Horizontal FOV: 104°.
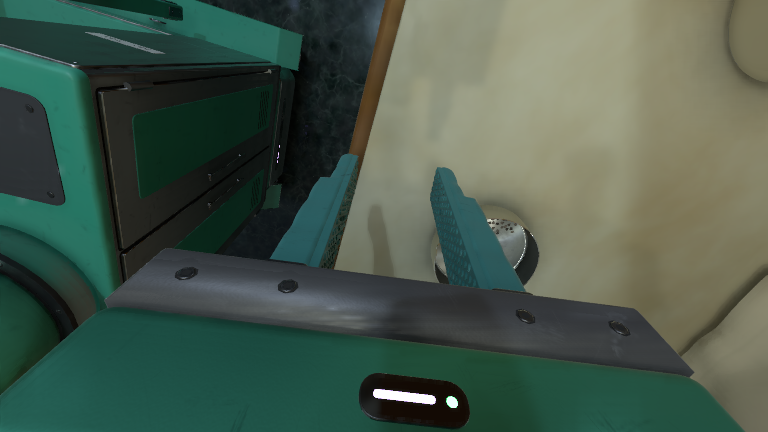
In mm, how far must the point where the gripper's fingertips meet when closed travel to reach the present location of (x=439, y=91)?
86

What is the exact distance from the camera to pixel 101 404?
4.5cm

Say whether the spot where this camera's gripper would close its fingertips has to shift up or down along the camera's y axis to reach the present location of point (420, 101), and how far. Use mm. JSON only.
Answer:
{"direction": "up", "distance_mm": 65}

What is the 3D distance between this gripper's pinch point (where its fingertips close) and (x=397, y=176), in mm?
65

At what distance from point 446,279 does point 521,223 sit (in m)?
0.096

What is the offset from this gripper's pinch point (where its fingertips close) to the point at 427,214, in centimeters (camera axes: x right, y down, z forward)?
(3.4, 2.5, 8.1)

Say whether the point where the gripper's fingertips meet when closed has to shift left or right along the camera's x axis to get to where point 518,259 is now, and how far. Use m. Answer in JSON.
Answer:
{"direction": "right", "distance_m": 0.129}

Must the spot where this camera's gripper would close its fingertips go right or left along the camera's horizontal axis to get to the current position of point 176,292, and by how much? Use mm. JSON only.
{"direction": "left", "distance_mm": 53}

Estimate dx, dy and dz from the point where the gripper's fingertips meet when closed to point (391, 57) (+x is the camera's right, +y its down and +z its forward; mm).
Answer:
(-2, -93, 21)

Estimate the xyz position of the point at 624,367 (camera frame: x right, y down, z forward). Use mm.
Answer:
(53, 33, 66)

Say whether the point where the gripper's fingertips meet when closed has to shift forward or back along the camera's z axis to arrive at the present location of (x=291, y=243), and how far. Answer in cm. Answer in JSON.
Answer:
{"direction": "back", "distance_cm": 10.2}

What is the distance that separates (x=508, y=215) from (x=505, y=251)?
0.053m

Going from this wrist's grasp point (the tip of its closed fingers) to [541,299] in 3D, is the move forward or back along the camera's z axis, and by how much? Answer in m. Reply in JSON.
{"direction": "back", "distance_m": 0.126}

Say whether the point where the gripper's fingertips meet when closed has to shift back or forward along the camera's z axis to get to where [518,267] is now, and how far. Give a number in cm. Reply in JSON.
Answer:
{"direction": "forward", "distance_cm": 10.0}

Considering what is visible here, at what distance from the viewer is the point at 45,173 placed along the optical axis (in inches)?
11.08

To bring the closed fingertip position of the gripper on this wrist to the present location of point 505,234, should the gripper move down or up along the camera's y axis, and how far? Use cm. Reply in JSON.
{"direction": "down", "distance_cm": 4.4}

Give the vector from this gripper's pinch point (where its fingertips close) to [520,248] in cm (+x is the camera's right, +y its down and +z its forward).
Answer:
(12.9, 5.9, 9.4)

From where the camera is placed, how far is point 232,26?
2.511 ft

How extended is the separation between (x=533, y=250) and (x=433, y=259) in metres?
0.095

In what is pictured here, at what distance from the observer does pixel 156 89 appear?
0.336 metres
